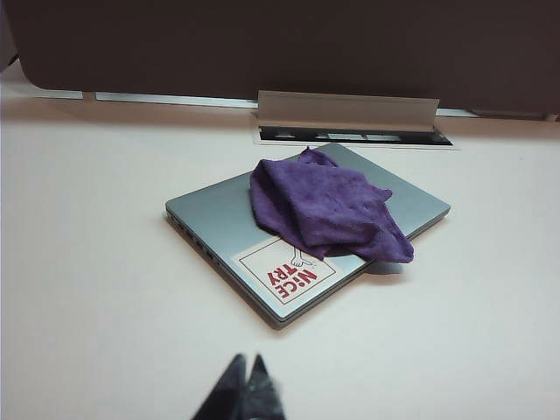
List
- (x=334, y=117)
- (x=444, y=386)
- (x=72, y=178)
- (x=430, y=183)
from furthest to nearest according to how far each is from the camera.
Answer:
(x=334, y=117) > (x=430, y=183) > (x=72, y=178) > (x=444, y=386)

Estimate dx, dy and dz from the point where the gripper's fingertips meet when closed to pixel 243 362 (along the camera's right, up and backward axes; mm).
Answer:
(-30, -98, -262)

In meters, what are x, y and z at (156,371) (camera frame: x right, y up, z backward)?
(-0.113, -0.138, -0.343)

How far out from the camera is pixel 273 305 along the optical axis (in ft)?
1.272

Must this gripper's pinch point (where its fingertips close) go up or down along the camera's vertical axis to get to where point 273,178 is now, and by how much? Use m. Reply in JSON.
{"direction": "up", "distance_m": 0.080}

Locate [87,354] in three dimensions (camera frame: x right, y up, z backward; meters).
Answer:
(-0.175, -0.125, -0.348)

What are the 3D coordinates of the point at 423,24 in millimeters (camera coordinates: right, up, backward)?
(248, 342, -731)

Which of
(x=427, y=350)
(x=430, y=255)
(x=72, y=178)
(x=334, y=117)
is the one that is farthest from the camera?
(x=334, y=117)

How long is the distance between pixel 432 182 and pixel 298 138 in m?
0.248

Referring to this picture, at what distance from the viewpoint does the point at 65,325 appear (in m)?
0.369

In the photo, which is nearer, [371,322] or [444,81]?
[371,322]

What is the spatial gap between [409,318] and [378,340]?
0.164ft

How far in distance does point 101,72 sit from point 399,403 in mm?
716

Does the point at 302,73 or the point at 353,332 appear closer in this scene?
the point at 353,332

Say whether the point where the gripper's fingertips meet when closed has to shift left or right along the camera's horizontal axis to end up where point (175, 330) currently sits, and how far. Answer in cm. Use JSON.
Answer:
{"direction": "left", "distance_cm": 9.7}

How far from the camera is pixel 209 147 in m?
0.669

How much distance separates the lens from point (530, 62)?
31.92 inches

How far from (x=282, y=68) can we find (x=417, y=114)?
0.295 meters

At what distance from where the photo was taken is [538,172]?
2.353 feet

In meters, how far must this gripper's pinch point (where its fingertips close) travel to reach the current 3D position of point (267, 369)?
0.280

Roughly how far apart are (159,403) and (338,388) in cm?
14.9

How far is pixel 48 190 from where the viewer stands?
0.529 metres

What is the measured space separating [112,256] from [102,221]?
0.067 m

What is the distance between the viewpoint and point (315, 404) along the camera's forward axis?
13.15 inches

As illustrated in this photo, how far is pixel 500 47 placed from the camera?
0.779 m

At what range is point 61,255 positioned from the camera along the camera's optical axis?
1.442 ft

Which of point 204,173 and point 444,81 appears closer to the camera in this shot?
point 204,173
